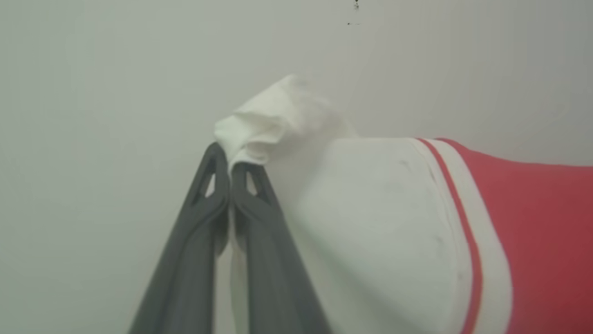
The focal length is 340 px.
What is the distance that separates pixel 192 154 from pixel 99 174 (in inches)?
3.47

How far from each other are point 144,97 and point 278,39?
5.45 inches

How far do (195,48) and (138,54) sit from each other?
0.06 meters

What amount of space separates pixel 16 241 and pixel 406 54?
419 mm

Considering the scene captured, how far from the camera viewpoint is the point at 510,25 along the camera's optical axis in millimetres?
377

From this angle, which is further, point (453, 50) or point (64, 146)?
point (453, 50)

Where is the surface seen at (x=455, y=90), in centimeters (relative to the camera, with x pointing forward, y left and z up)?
(35.3, -15.6, 7.7)

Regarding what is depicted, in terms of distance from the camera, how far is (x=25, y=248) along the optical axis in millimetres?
294

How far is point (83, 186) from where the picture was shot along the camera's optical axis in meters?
0.29

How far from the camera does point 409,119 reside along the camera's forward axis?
34.0 cm

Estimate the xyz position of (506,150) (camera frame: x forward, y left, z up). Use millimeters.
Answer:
(361, -205, 17)

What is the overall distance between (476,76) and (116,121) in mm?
357

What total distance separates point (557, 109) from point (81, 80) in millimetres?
498

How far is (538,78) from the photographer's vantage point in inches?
15.30

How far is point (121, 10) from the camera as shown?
0.32 meters

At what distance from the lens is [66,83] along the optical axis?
0.28m

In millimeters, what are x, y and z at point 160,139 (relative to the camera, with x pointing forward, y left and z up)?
(296, 125, 25)

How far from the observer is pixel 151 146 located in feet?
0.97

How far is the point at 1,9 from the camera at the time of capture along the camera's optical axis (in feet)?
0.96

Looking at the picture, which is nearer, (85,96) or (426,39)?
(85,96)
